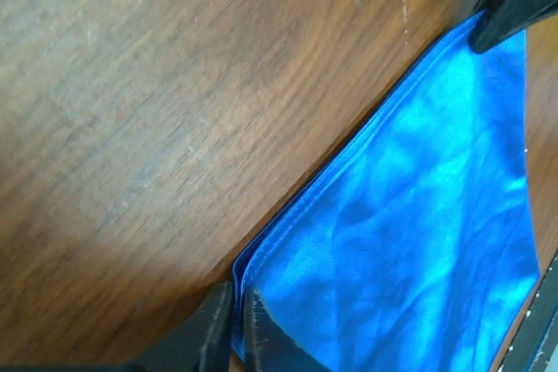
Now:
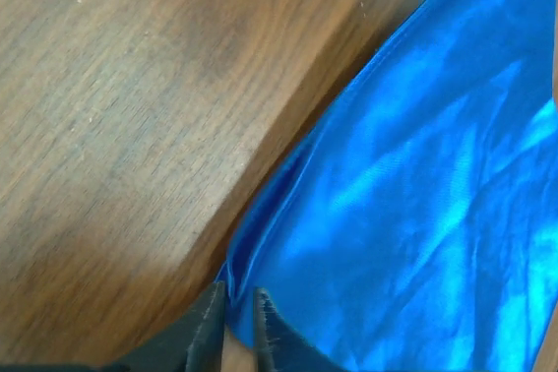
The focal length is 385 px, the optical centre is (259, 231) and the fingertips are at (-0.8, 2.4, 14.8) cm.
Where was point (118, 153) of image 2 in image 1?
[143, 161]
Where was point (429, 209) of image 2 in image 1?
[420, 257]
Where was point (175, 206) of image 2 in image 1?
[197, 229]
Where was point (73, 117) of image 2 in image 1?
[98, 112]
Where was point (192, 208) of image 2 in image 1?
[214, 233]
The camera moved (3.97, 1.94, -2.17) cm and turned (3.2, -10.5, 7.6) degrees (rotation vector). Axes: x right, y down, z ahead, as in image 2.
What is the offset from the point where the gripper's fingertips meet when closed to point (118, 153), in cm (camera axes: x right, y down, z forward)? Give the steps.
Same point in image 1: (143, 161)
Lens distortion: small
Corrected for the turn = (143, 161) rotated by (-3.2, 10.5, -7.6) degrees = (211, 196)
Parallax in x = 211 - 118 = 93 px
Pixels from centre = 211 - 259 = -48 px
Depth = (focal length * move right - pixels from centre * move ahead) / parallax = (385 * 3.97 - (-48) * (-2.17)) / 93 = (1528.45 - 104.16) / 93 = 1424.29 / 93 = 15.3 cm
Right of the camera = (x - centre x) * depth / focal length = (118 - 259) * 15.3 / 385 = -5.6 cm
Down from the camera = (y - centre y) * depth / focal length = (153 - 231) * 15.3 / 385 = -3.1 cm
Offset = (right, down, depth) - fingertips = (-5.6, -3.1, 15.3) - (-0.8, 2.4, 14.8) = (-4.8, -5.5, 0.5) cm
Is that point where the fingertips would close? no
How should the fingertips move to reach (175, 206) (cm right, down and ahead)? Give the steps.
Same point in image 1: (197, 229)
Lens distortion: small
Corrected for the turn = (197, 229) rotated by (-3.2, 10.5, -7.6) degrees = (270, 254)
Parallax in x = 270 - 175 = 95 px
Pixels from centre = 270 - 259 = 11 px
Depth = (focal length * move right - pixels from centre * move ahead) / parallax = (385 * 3.97 - 11 * (-2.17)) / 95 = (1528.45 - (-23.87)) / 95 = 1552.32 / 95 = 16.3 cm
Right of the camera = (x - centre x) * depth / focal length = (175 - 259) * 16.3 / 385 = -3.6 cm
Down from the camera = (y - centre y) * depth / focal length = (206 - 231) * 16.3 / 385 = -1.1 cm
Offset = (right, down, depth) - fingertips = (-3.6, -1.1, 16.3) - (-0.8, 2.4, 14.8) = (-2.8, -3.5, 1.5) cm
Is that point where the fingertips would close? no
